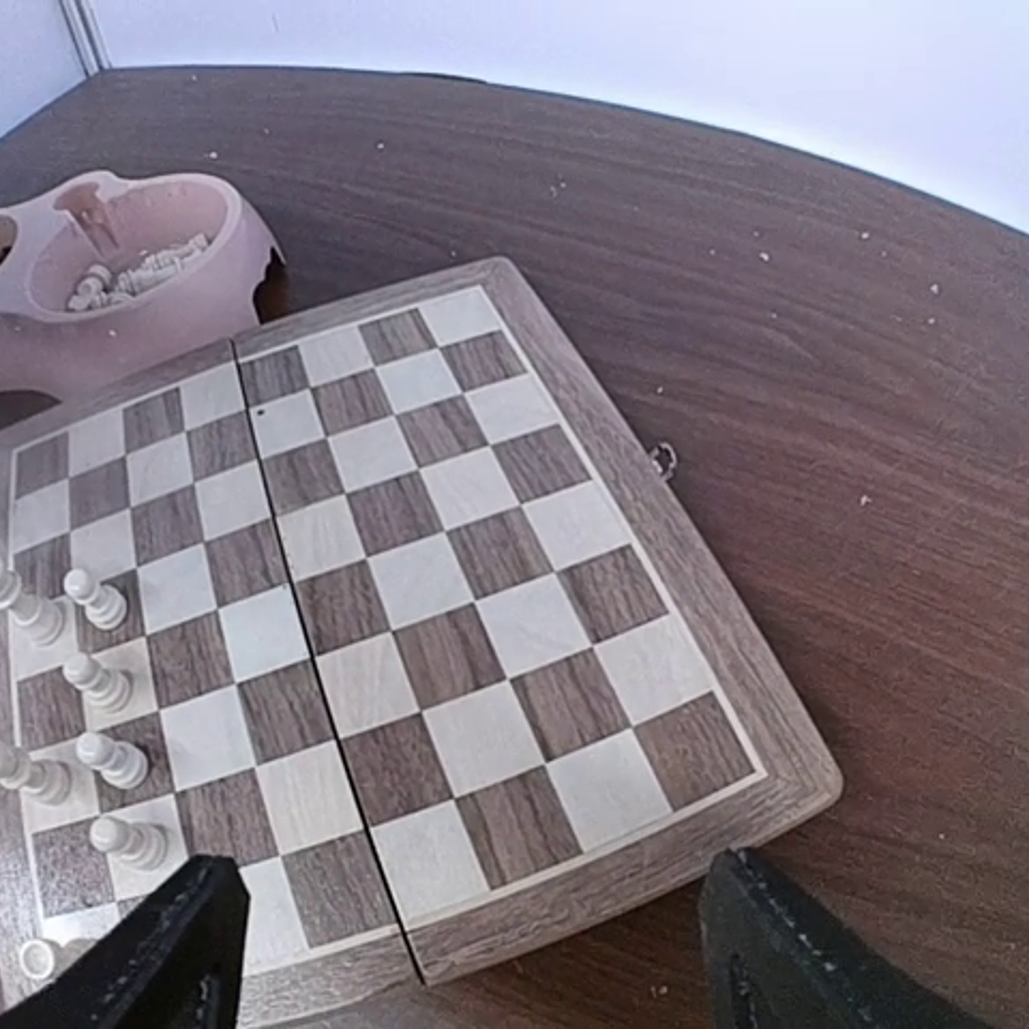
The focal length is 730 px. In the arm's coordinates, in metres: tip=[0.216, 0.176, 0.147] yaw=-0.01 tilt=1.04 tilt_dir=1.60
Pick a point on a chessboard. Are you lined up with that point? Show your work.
Chessboard: at (455, 676)
Going straight down, the gripper lands at: (505, 931)
Offset right in the image ≈ -0.014 m
Offset up in the image ≈ 0.081 m
Image right, in the arm's axes = (cos(yaw), sin(yaw)) = (cos(-0.01), sin(-0.01)) = (1.000, -0.010)
Image up, in the arm's axes = (-sin(yaw), cos(yaw)) = (0.010, 1.000)
Move = offset right * image right + offset up * image up = -0.014 * (1.000, -0.010) + 0.081 * (0.010, 1.000) = (-0.013, 0.081) m
Target = tip + move = (0.216, 0.176) + (-0.013, 0.081) = (0.203, 0.257) m
Distance to move = sqrt((-0.013)^2 + 0.081^2) = 0.082 m
Lined up (within 0.02 m)? 0.082 >= 0.02, so no
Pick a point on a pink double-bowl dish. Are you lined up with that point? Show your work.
Pink double-bowl dish: at (11, 337)
Going straight down, the gripper lands at: (505, 931)
Offset right in the image ≈ -0.258 m
Offset up in the image ≈ 0.268 m
Image right, in the arm's axes = (cos(yaw), sin(yaw)) = (cos(-0.01), sin(-0.01)) = (1.000, -0.010)
Image up, in the arm's axes = (-sin(yaw), cos(yaw)) = (0.010, 1.000)
Move = offset right * image right + offset up * image up = -0.258 * (1.000, -0.010) + 0.268 * (0.010, 1.000) = (-0.255, 0.271) m
Target = tip + move = (0.216, 0.176) + (-0.255, 0.271) = (-0.039, 0.447) m
Distance to move = sqrt((-0.255)^2 + 0.271^2) = 0.372 m
Lined up (within 0.02 m)? 0.372 >= 0.02, so no
